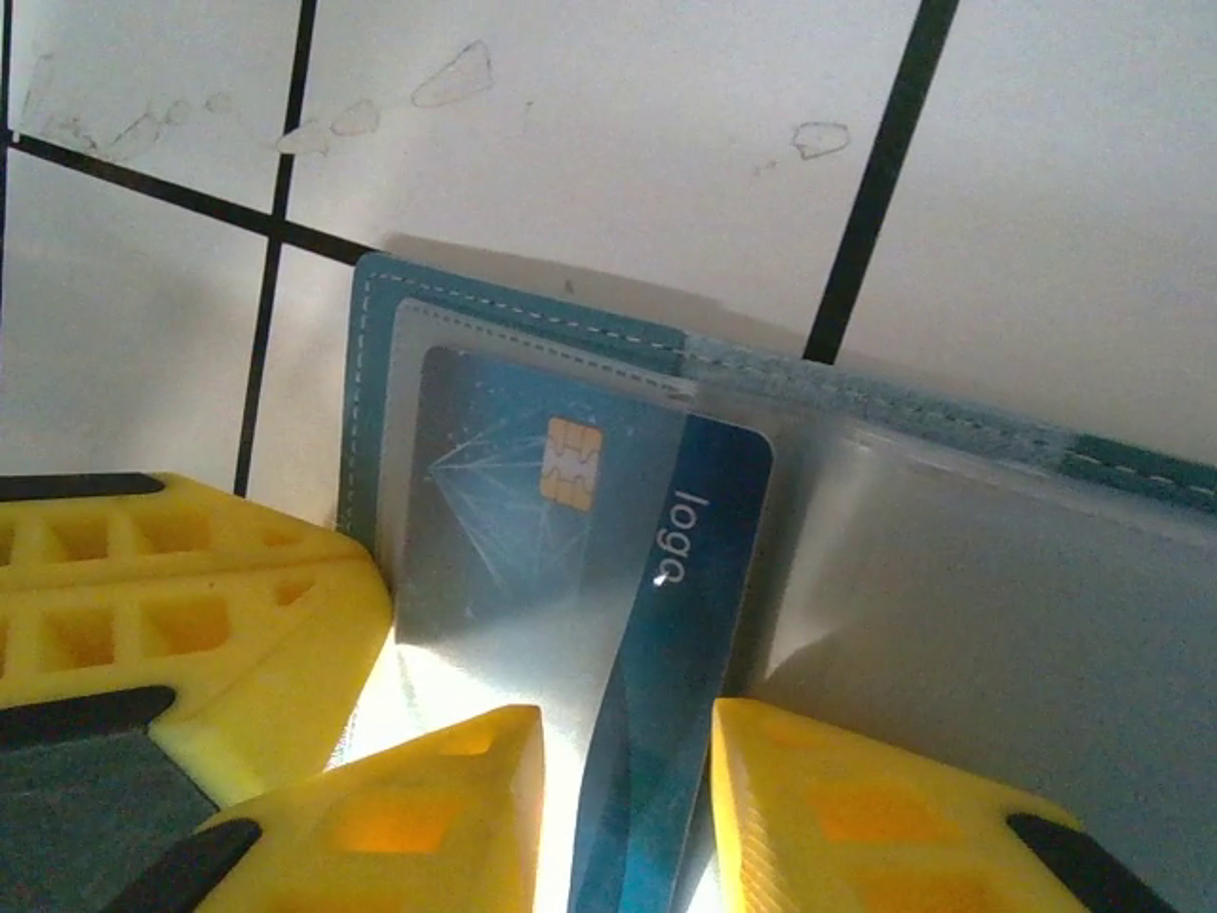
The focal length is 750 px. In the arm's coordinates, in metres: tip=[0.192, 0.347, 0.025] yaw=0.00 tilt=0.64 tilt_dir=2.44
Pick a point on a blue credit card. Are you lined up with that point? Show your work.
Blue credit card: at (563, 495)
Spot straight below the gripper: (645, 725)
Offset right in the picture ≈ -0.011 m
Offset up in the picture ≈ 0.030 m
Picture right, in the arm's axes = (cos(yaw), sin(yaw)) = (cos(0.00), sin(0.00)) = (1.000, 0.000)
Picture up, in the arm's axes = (-sin(yaw), cos(yaw)) = (0.000, 1.000)
Move = offset right · picture right + offset up · picture up = -0.011 · (1.000, 0.000) + 0.030 · (0.000, 1.000) = (-0.011, 0.030) m
Target = tip + move = (0.192, 0.347) + (-0.011, 0.030) = (0.181, 0.377) m
Distance to move = √((-0.011)² + 0.030²) = 0.032 m
Lined up (within 0.02 m)? 0.032 ≥ 0.02, so no
